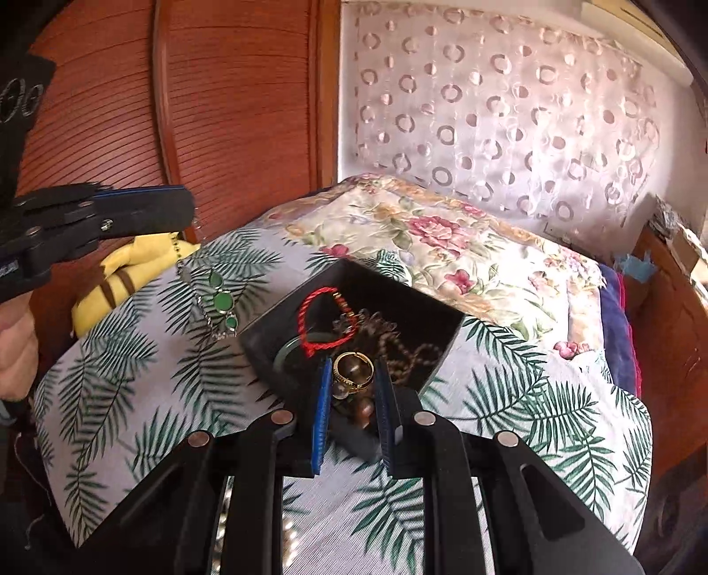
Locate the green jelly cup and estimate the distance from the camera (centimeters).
I don't see any green jelly cup in this image.
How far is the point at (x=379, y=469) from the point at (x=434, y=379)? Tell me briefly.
Roughly 9.4 cm in a straight line.
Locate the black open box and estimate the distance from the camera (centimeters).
(x=416, y=310), 23.3 cm
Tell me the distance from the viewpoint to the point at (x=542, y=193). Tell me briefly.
Roughly 143.6 cm.
